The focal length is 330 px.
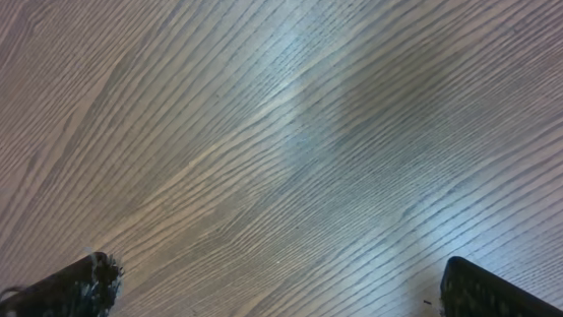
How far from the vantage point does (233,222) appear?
0.353 m

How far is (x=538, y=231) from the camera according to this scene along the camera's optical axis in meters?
0.300

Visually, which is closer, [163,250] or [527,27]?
[527,27]

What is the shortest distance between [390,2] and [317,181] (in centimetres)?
16.9

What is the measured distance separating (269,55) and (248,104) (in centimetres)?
4.9

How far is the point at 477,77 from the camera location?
0.887ft

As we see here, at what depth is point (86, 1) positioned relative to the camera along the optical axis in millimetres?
308

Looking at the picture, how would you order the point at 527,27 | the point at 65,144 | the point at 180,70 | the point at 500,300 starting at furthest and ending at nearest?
the point at 65,144 > the point at 180,70 > the point at 527,27 > the point at 500,300

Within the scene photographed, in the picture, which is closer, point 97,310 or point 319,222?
point 97,310

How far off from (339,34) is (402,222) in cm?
18.6

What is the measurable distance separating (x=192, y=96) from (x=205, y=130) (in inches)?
1.40

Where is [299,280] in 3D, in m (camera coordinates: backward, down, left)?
(-0.361, 0.133, -0.019)

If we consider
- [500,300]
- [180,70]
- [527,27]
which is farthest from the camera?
[180,70]

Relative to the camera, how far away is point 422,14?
263 millimetres

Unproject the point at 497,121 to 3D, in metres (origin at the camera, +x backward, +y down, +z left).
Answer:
(-0.278, -0.032, -0.185)

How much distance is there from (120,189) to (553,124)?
0.421 metres

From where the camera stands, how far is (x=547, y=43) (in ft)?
0.834

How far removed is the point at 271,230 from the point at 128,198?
16.4 centimetres

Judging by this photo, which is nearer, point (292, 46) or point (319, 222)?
point (292, 46)

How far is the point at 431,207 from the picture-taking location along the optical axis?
31.1 centimetres

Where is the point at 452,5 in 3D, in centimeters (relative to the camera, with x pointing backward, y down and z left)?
(-25.8, -12.2, -13.7)

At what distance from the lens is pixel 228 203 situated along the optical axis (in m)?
0.347

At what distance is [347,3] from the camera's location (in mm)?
271
